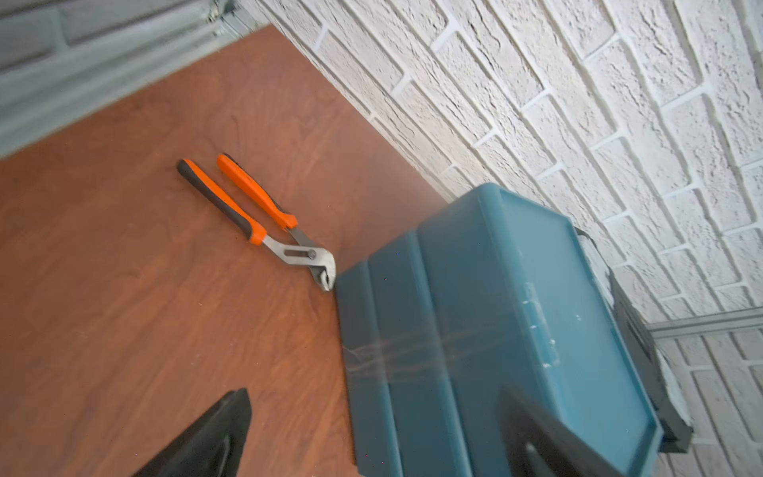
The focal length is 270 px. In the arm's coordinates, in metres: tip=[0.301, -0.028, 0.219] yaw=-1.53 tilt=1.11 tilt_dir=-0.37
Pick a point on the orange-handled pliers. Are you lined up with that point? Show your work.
Orange-handled pliers: pixel (285, 251)
Where the gripper would land, going straight down: (232, 393)
Offset right in the picture ≈ 0.025 m
Offset up in the picture ≈ 0.140 m
Picture right, in the arm's axes = (cos(yaw), sin(yaw)) = (cos(-1.53), sin(-1.53)) = (0.041, -0.999)
Picture up, in the arm's axes = (-sin(yaw), cos(yaw)) = (0.999, 0.041)
Move = offset right × picture right + offset up × picture up = 0.025 × (0.041, -0.999) + 0.140 × (0.999, 0.041) = (0.141, -0.019) m
New position = tip + move = (0.301, -0.028) + (0.141, -0.019) = (0.442, -0.047) m
Distance to move = √(0.141² + (-0.019)²) = 0.142 m
Lined up (within 0.02 m)? 0.142 ≥ 0.02, so no
